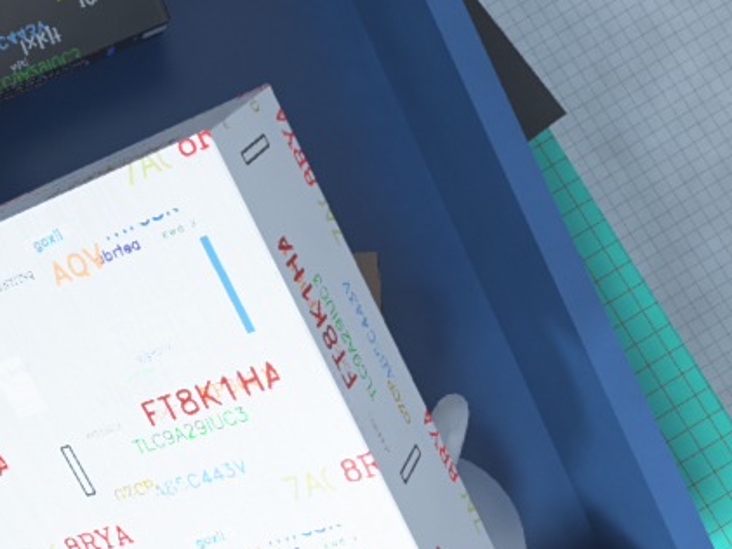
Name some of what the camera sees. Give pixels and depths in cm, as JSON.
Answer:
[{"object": "box", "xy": [75, 456], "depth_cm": 46.2}]

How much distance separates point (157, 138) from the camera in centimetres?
45.1

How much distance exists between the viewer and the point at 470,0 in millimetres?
707

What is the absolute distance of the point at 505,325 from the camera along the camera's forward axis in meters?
0.673

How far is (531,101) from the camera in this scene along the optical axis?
2.308ft

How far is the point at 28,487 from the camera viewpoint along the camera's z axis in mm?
473

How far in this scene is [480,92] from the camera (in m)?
0.576

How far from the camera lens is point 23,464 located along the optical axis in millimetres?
470

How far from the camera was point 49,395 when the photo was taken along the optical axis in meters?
0.455
